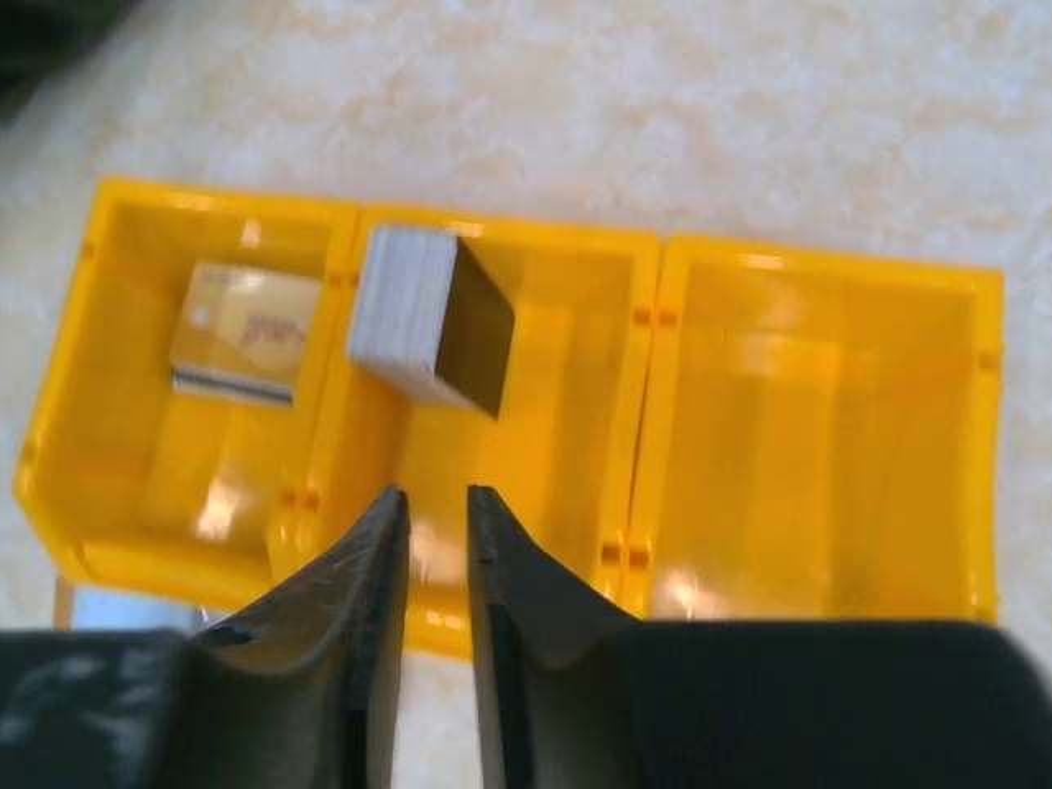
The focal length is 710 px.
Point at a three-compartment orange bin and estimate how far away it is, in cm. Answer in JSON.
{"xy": [732, 451], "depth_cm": 32.7}
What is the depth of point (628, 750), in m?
0.035
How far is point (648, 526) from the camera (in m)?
0.250
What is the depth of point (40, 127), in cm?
41.3
